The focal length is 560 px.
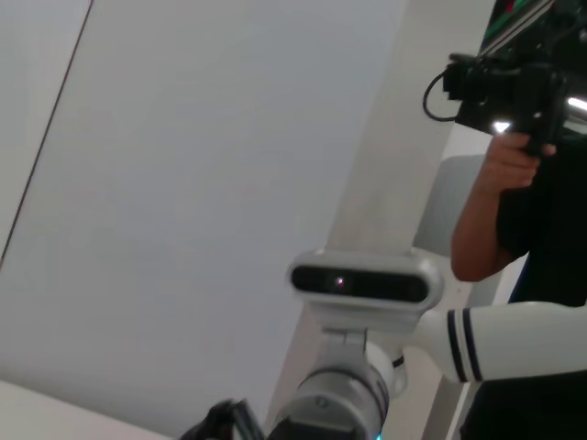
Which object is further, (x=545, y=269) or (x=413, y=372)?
(x=413, y=372)

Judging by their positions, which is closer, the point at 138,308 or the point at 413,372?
the point at 138,308

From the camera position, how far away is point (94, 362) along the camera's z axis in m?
0.708

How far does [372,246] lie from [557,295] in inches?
31.52

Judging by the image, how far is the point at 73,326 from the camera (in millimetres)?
702

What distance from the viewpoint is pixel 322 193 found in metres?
0.730

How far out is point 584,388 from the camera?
30.22 inches

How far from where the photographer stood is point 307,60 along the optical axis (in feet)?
2.343

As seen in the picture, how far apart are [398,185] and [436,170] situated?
12.2cm

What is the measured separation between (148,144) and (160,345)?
0.838 ft

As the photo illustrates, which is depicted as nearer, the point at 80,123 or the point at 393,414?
the point at 80,123

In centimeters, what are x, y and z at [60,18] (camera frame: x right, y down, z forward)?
(-25.2, -22.7, 62.9)

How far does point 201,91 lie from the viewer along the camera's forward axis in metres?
0.699

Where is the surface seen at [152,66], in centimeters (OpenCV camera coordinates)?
(-16.5, -19.2, 68.9)

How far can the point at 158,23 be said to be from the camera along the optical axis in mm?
686

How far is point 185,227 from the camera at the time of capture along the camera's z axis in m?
0.710

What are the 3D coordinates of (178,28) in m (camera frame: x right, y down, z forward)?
(-0.134, -0.238, 0.690)

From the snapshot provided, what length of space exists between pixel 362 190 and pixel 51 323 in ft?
3.377

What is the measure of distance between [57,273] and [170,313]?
0.145 meters

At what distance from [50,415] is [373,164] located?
3.707ft

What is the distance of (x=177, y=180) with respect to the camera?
704mm
